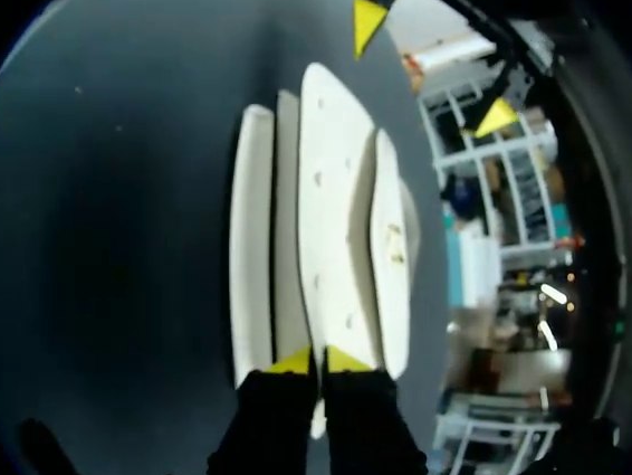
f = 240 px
- Is the bag at 335,201 in front of the point at 459,151, as seen from the camera? Reply YES or NO.
- YES
- The bag at 335,201 from the point at 468,436, distance?
- roughly 3.752 metres
- need distance the point at 508,324 to the point at 459,151
- roughly 2.856 metres
- What is the distance between the camera and the point at 200,354?
- roughly 0.114 metres
- Distance of the point at 417,193 from the lens?
- roughly 0.359 metres
- What's the depth to the point at 508,324?
- roughly 2.743 metres
